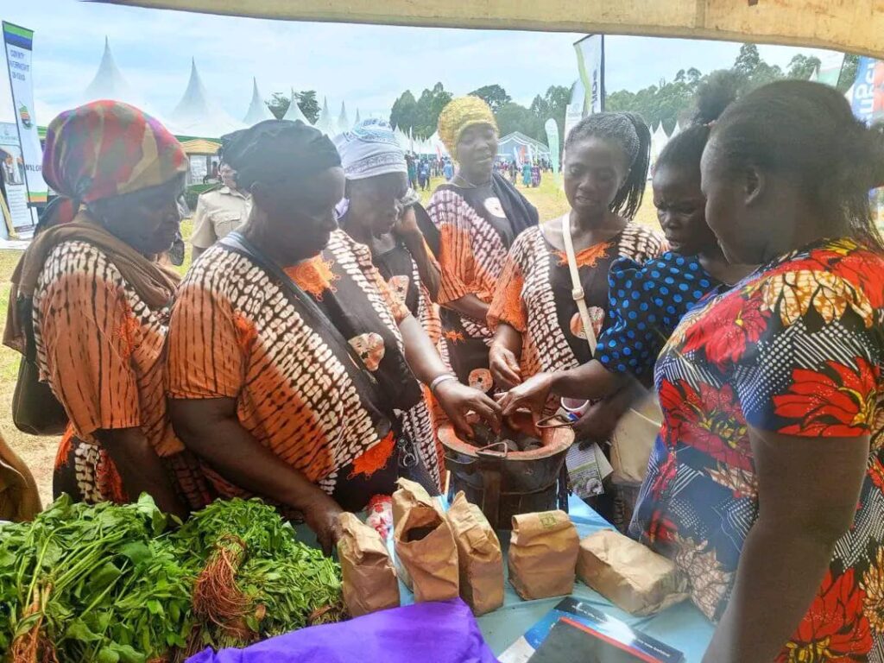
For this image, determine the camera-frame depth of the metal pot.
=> Around 4.9 ft.
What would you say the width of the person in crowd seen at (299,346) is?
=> Around 1.7 ft.
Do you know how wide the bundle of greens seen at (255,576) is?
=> Around 1.0 ft.
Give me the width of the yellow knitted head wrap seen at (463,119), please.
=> Around 0.6 ft.
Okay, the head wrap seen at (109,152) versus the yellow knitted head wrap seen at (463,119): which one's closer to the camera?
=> The head wrap.
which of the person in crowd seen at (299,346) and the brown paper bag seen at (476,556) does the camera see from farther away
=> The person in crowd.
